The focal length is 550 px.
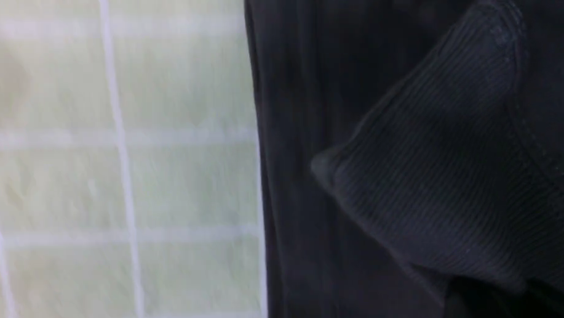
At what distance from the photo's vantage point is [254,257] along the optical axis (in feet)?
0.684

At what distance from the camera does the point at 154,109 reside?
0.621 feet

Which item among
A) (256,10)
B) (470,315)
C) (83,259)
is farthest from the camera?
(83,259)

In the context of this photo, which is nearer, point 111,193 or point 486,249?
point 486,249

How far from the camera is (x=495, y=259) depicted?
0.113 metres

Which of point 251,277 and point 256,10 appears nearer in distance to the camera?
point 256,10

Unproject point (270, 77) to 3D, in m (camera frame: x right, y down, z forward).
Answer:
(-0.004, -0.027, 0.187)

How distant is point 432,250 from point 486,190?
0.059 feet

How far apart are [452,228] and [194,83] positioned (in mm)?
105

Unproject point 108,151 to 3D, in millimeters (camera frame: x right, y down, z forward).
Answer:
(-60, -2, 193)

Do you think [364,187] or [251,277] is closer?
[364,187]

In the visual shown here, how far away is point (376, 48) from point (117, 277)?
0.125m

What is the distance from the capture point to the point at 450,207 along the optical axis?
0.115 metres

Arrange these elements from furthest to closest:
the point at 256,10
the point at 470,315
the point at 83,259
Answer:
the point at 83,259
the point at 256,10
the point at 470,315

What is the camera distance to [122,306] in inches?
8.28

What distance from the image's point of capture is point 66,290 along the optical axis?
20.7cm

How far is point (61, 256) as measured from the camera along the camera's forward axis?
20.3 centimetres

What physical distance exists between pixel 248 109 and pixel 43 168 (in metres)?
0.074

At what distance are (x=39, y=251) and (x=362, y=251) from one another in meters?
0.119

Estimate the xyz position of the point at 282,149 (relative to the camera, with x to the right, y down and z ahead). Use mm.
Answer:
(0, -3, 194)

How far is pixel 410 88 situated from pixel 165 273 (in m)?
0.127

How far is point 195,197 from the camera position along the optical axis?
0.200 metres

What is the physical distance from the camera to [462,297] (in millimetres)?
106
